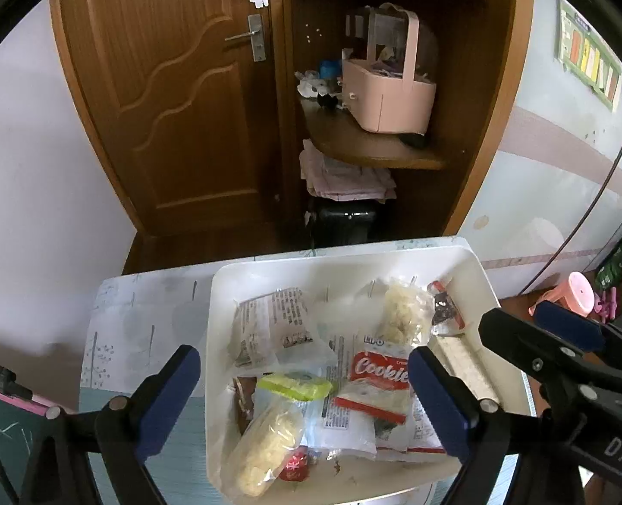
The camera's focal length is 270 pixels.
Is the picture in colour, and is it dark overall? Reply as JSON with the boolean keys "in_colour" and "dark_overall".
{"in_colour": true, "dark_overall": false}
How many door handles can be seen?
One
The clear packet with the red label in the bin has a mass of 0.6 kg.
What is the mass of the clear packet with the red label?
The packet with the red label has a mass of 0.6 kg.
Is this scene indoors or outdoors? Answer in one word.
Indoors
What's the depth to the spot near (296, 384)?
7.6 inches, roughly.
